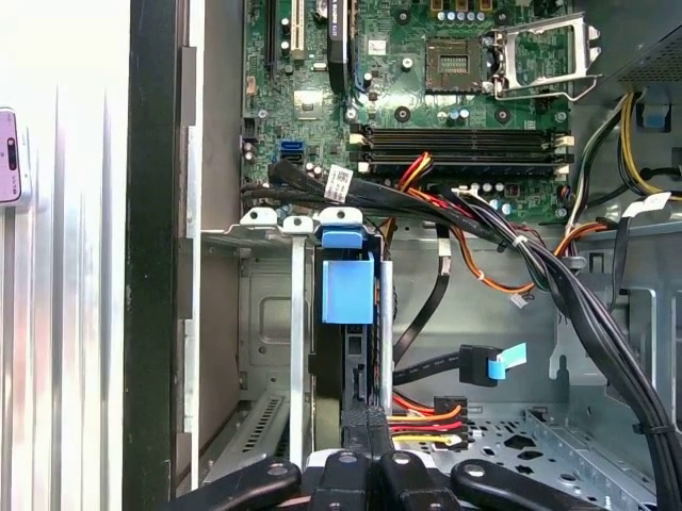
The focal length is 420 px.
Please report the distance between the lens and the point at (460,54). Use millimeters. 314
please estimate depth for the point at (417,129)
Use millimeters. 309
Guess how far the point at (459,233) is from the lens. Use millimeters. 278
